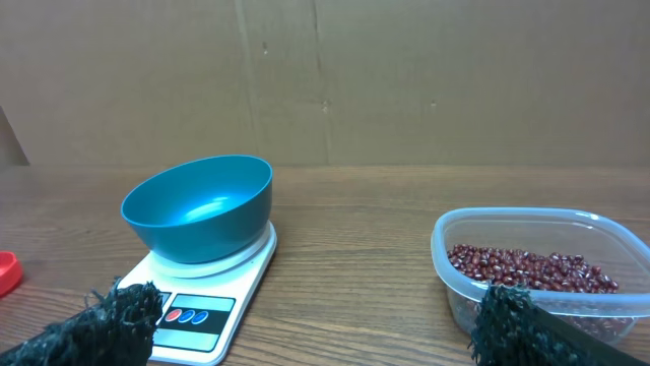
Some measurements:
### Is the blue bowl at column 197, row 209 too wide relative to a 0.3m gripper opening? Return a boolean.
False

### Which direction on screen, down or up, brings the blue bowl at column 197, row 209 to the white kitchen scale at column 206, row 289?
Down.

